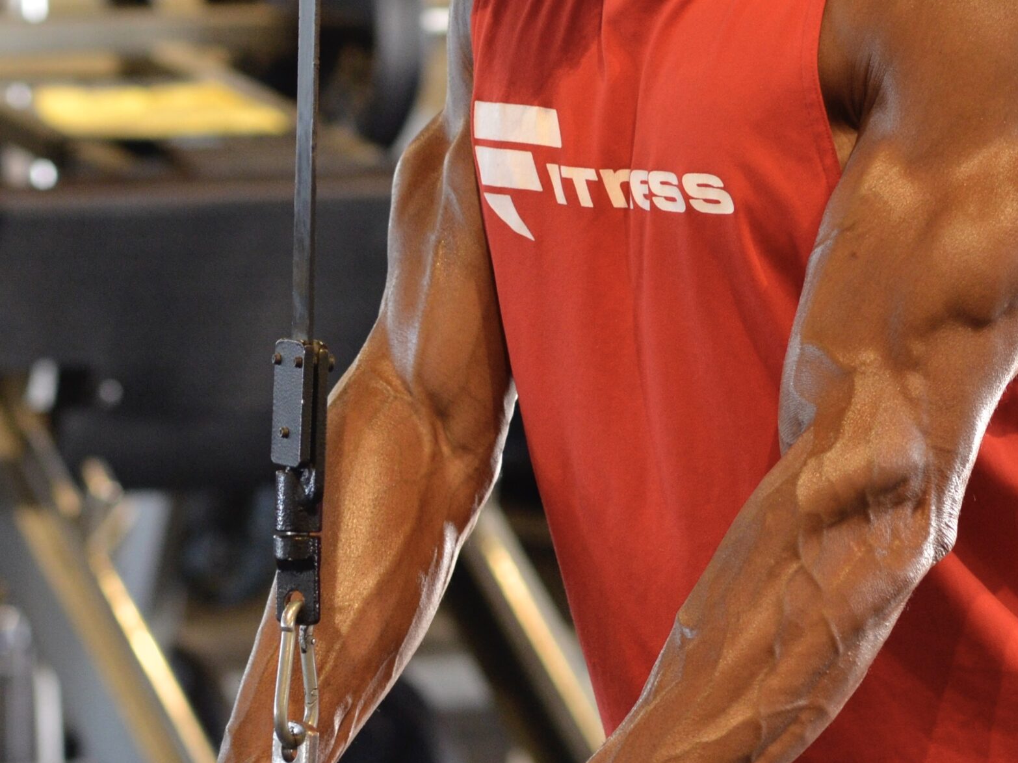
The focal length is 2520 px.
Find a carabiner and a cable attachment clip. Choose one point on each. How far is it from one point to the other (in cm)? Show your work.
Carabiner: at (284, 680), depth ~ 142.3 cm
Cable attachment clip: at (298, 467), depth ~ 144.4 cm
Difference in the image plane ~ 12.1 cm
Depth difference = 144.4 - 142.3 = 2.1 cm
Straight-line distance = sqrt(difference in the image plane**2 + depth difference**2) = sqrt(12.1**2 + 2.1**2) = 12.3 cm
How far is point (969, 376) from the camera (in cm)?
130.4
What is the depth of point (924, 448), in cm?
130.0
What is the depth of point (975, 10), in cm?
131.2
